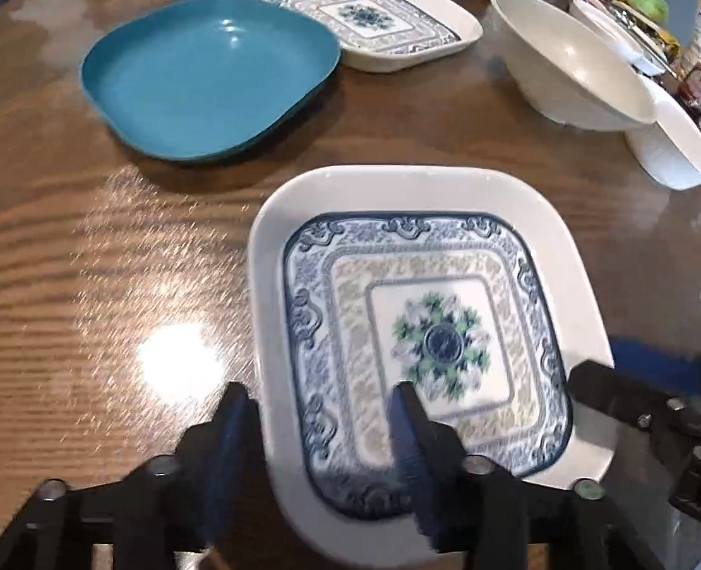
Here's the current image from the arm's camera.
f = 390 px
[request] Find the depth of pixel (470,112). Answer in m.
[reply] 0.219 metres
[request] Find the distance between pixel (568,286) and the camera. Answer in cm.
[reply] 15.8 centimetres
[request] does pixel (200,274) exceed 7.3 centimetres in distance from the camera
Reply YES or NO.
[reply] YES
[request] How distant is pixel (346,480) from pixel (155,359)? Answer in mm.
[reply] 81 millimetres
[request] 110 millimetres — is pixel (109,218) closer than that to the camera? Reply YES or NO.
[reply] NO
